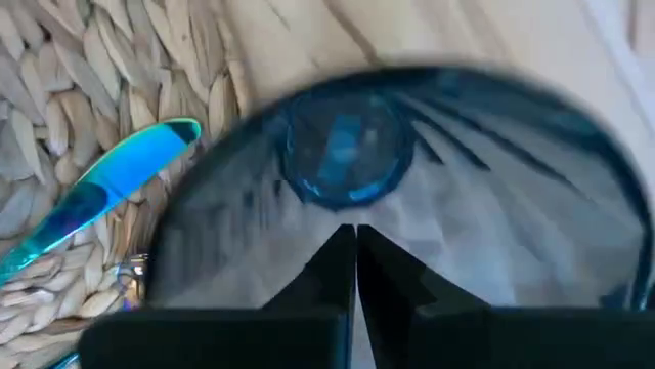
Question: farther from camera: the spot at [492, 250] or the spot at [368, 94]?
a) the spot at [368, 94]
b) the spot at [492, 250]
Answer: b)

Question: Estimate how far from the lens the spot at [307, 111] is.
a) 5.0 cm
b) 8.6 cm
c) 14.8 cm
d) 25.6 cm
Answer: c)

Question: How far away does the spot at [391, 74] sit from the point where this was shot?
a) 14.6 cm
b) 20.5 cm
c) 28.7 cm
d) 10.4 cm
Answer: a)

Question: Tell me the distance from the camera to the spot at [270, 150].
a) 8.4 cm
b) 15.5 cm
Answer: b)

Question: Give the depth of the spot at [441, 16] relative to the camera.
a) 4.0 cm
b) 7.4 cm
c) 13.9 cm
d) 2.1 cm
Answer: c)

Question: Give me the range from the camera to the spot at [476, 87].
a) 14.6 cm
b) 27.7 cm
Answer: a)

